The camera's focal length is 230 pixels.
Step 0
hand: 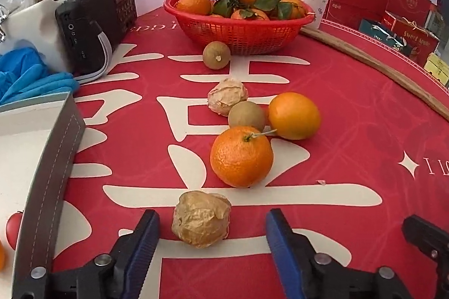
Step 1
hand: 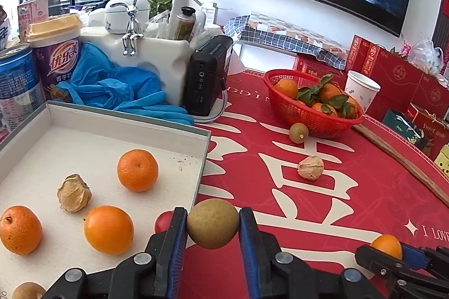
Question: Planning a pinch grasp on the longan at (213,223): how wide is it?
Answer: approx. 0.025 m

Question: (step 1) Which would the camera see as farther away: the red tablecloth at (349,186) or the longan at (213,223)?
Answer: the red tablecloth

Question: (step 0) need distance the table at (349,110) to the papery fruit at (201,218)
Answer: approx. 0.165 m

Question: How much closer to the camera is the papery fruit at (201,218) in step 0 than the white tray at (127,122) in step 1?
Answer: 0.127 m

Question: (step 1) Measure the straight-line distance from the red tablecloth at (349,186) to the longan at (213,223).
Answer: approx. 0.216 m

